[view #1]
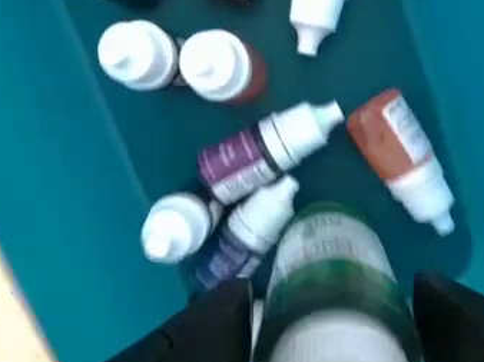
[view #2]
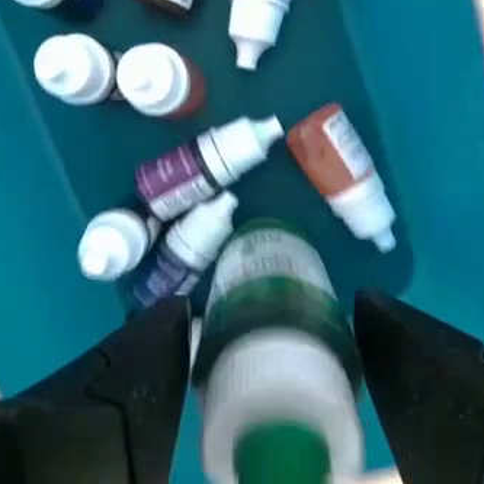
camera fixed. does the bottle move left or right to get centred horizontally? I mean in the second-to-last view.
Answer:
left
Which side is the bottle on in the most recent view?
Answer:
right
